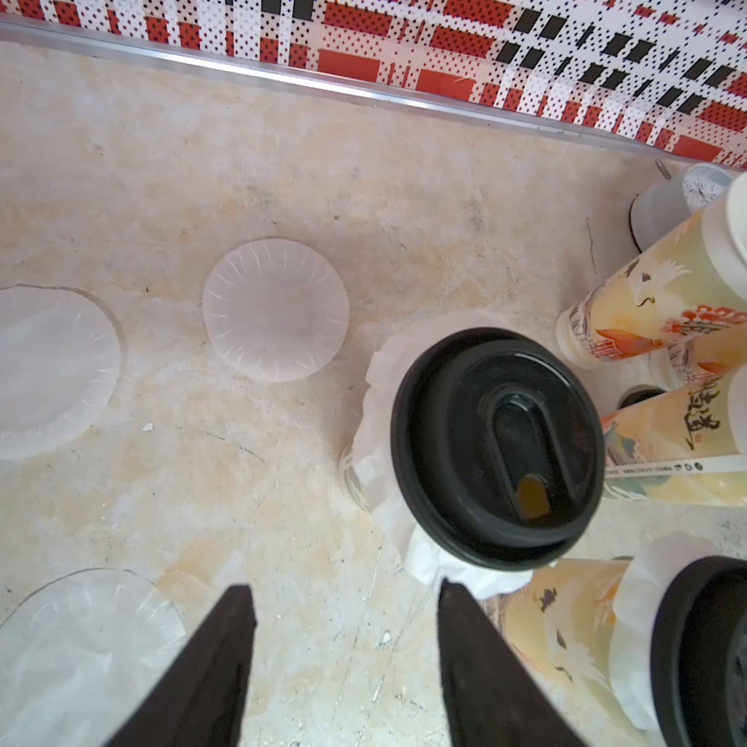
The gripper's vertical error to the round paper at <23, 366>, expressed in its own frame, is 1.7 in down.
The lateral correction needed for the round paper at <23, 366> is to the left.
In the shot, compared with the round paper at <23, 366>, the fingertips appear lower.
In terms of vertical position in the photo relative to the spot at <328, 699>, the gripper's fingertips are further up.
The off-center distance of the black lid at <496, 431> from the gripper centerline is 2.2 in to the right.
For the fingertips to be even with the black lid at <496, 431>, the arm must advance 2.7 in.
